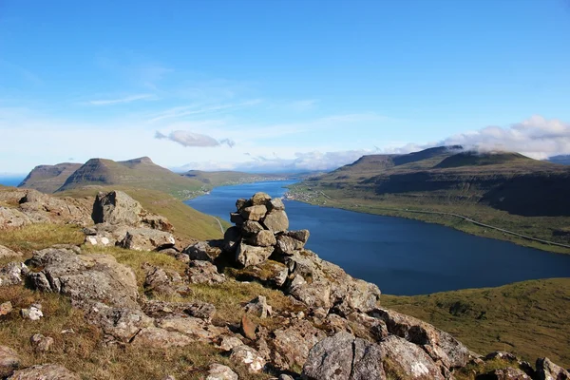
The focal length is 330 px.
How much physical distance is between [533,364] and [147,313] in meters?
75.8

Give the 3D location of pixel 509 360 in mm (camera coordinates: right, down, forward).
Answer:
(14050, 10664, 20469)

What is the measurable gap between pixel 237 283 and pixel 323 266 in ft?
37.6

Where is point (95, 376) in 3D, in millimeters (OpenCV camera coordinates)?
(-6007, 5917, 10375)

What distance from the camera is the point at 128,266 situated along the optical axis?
22859mm

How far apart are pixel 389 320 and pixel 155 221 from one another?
32851 mm

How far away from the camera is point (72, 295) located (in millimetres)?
15648

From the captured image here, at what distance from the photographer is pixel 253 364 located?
13289mm

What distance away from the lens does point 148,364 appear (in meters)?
11.5

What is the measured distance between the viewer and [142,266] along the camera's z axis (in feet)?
83.9

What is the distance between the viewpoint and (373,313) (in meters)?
25.3

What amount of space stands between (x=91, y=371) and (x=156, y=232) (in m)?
26.3

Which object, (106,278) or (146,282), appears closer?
(106,278)

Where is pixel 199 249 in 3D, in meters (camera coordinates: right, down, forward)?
(-8.61, 6.01, 33.16)

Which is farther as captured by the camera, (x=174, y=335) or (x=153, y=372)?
(x=174, y=335)

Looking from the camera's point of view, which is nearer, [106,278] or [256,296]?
[106,278]

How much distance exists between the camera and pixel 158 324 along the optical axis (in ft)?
49.2

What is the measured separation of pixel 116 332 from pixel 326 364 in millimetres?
8587

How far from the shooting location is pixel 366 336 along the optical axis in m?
21.5

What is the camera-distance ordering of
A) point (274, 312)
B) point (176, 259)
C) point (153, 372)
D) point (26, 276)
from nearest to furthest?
point (153, 372) < point (26, 276) < point (274, 312) < point (176, 259)

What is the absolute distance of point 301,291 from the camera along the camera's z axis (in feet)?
88.3

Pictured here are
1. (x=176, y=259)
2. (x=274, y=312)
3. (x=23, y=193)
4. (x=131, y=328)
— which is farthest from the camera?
(x=23, y=193)

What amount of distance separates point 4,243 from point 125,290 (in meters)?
15.1
